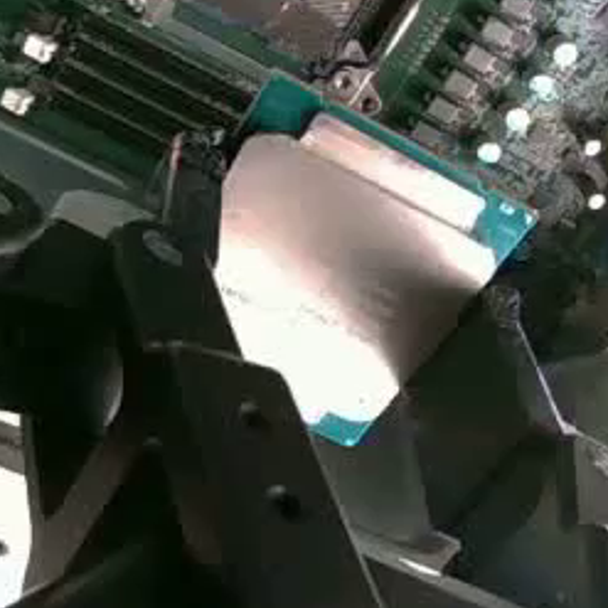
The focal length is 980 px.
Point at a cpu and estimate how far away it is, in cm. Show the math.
Pixel: (360, 254)
Endpoints: (230, 166), (442, 339)
Size in pixels = √((442 - 230)² + (339 - 166)²) = 274 px
Real size ≈ 4.4 cm
Distance = focal length · real size / size in pixels = 980 · 4.4 / 274 = 15.7 cm
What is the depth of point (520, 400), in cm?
13.1
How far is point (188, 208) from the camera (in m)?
0.13
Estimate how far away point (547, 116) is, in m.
0.34
